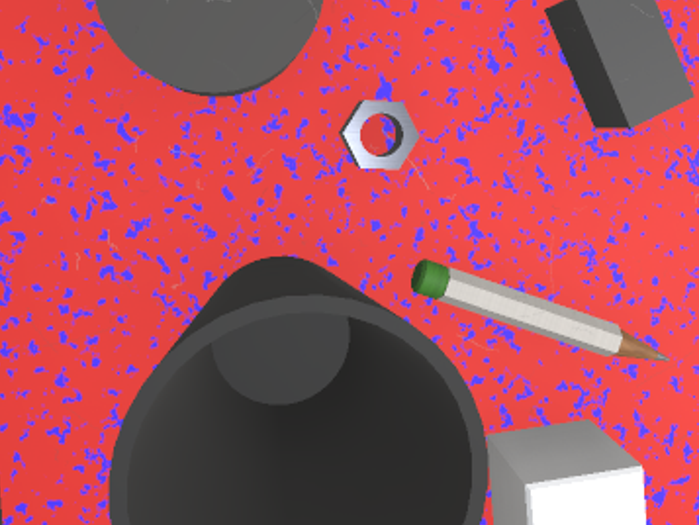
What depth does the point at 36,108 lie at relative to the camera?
19.9 cm

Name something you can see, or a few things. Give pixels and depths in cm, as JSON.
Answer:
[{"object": "nut", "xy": [398, 145], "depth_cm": 20.8}, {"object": "cup", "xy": [296, 471], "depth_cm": 19.0}, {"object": "block", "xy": [619, 51], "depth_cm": 19.8}, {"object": "pencil", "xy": [527, 312], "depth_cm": 22.1}, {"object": "cube", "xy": [568, 510], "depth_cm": 20.7}]

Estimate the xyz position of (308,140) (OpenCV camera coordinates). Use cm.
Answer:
(-1.2, -3.6, 21.2)

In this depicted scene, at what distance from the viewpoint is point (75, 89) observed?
200 millimetres

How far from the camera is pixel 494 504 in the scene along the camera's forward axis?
9.35 inches

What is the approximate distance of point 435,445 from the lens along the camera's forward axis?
15.4 cm

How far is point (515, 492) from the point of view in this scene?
21.4 centimetres

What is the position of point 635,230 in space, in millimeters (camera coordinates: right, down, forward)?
(90, -11, 231)

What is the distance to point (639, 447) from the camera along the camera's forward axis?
0.245 m

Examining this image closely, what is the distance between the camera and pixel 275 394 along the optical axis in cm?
22.1

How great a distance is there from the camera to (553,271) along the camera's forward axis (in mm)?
230
